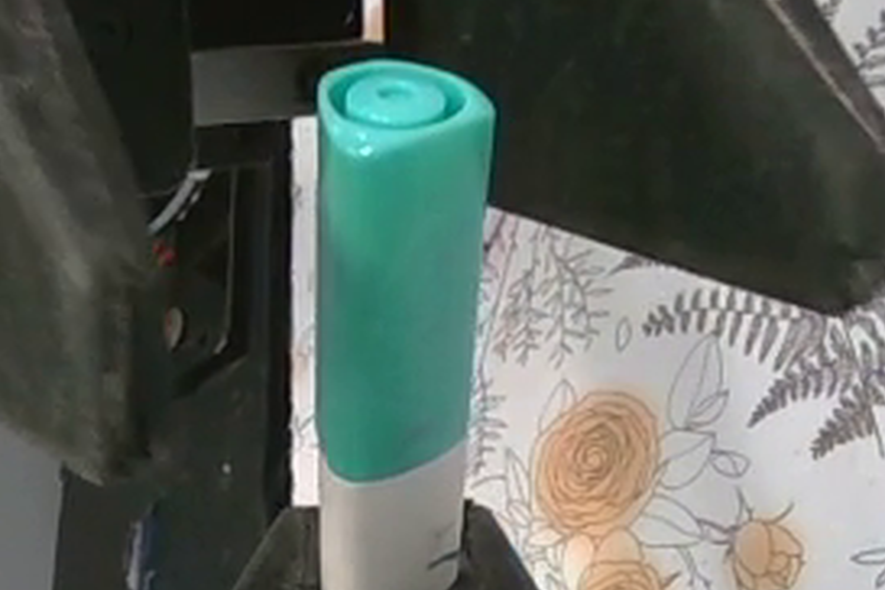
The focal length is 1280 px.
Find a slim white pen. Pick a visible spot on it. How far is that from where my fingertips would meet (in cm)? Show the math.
Where the fingertips would meet: at (394, 535), depth ~ 14.9 cm
Slim white pen: at (400, 128), depth ~ 8.2 cm
Ahead = object depth - fingertip depth = 8.2 - 14.9 = -6.7 cm
Right of the fingertips ~ 0.1 cm
Down from the fingertips ~ -3.5 cm
Distance = sqrt(ahead**2 + right**2 + down**2) = sqrt((-6.7)**2 + 0.1**2 + (-3.5)**2) = 7.6 cm
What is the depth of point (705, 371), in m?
0.312
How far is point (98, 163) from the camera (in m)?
0.071
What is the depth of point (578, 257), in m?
0.358
